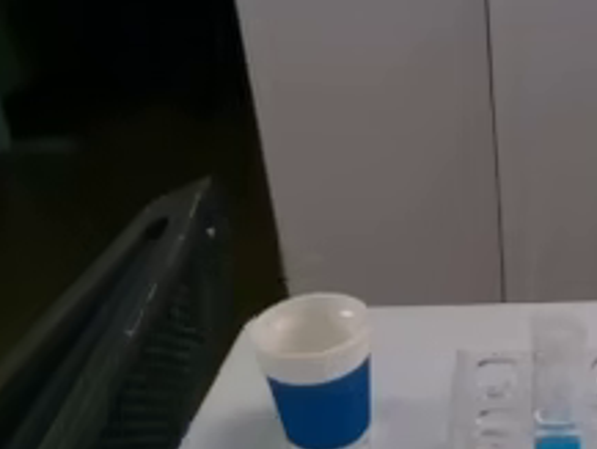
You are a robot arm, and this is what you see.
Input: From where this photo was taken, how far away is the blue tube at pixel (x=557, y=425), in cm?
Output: 50.2cm.
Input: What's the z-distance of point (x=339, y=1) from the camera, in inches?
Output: 52.0in.
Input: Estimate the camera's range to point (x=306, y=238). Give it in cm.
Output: 144.2cm.
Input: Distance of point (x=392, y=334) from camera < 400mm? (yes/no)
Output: No.
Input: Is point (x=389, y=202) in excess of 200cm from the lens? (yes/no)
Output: No.
